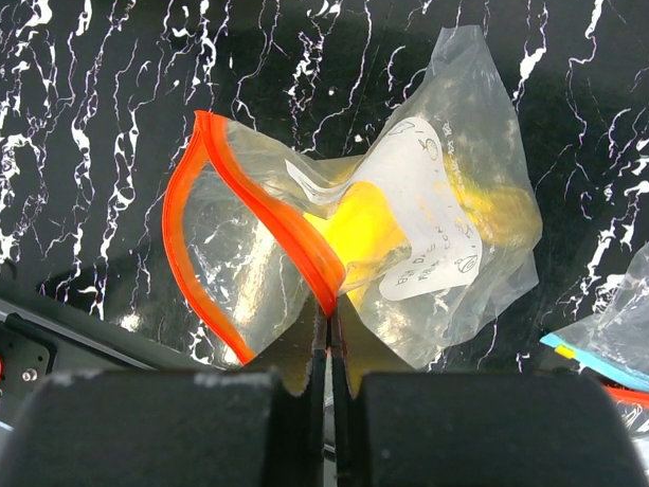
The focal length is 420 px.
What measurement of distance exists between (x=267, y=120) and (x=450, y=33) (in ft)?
0.583

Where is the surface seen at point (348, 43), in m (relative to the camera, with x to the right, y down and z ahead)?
(0.022, -0.178, 0.368)

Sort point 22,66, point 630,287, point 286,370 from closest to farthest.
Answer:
point 286,370
point 630,287
point 22,66

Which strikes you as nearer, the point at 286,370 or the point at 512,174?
the point at 286,370

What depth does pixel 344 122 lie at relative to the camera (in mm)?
374

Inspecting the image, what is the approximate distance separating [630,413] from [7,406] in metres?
0.627

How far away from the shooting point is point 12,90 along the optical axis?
1.463 ft

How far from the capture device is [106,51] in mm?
419

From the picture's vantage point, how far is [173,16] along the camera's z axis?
0.402 meters

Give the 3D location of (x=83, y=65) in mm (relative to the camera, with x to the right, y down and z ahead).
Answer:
(-248, -183, 426)

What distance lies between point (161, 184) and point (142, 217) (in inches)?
1.56

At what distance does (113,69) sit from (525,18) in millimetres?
388

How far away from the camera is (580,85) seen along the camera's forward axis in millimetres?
331

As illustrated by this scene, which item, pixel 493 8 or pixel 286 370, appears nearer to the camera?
pixel 286 370

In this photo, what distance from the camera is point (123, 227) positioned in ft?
1.408

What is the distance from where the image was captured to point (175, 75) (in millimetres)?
405

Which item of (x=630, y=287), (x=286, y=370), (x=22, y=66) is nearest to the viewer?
(x=286, y=370)

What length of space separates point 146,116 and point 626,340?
1.577 feet

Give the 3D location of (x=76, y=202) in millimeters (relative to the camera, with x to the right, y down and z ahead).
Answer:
(-261, -43, 439)

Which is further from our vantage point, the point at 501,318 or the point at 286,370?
the point at 501,318

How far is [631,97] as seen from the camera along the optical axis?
1.063 feet

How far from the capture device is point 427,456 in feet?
0.098

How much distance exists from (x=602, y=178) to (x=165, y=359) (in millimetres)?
442
